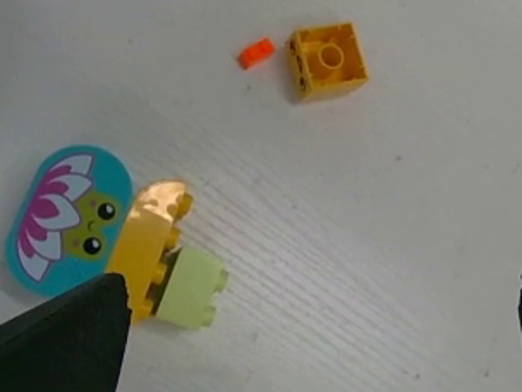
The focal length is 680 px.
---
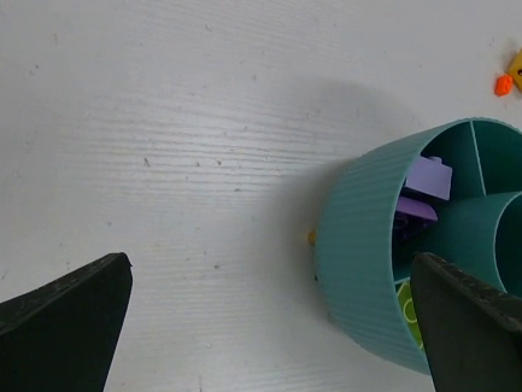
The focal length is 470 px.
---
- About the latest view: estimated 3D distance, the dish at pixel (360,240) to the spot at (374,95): 14.5 centimetres
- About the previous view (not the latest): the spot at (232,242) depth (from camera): 32.8 centimetres
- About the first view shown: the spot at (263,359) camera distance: 32.3 centimetres
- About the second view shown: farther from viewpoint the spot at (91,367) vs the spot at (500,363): the spot at (91,367)
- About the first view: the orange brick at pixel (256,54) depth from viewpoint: 33.7 centimetres
